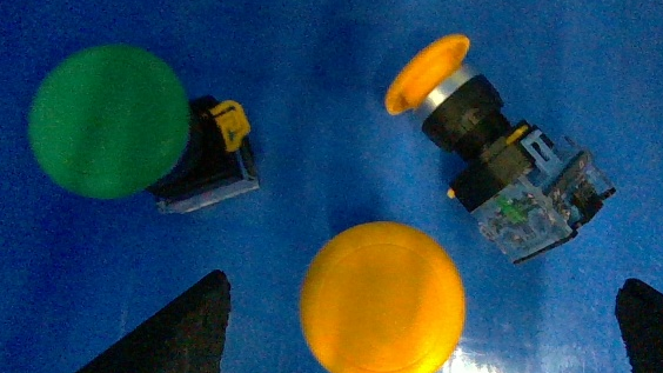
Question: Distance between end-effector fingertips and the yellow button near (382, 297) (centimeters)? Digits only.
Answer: 1.0

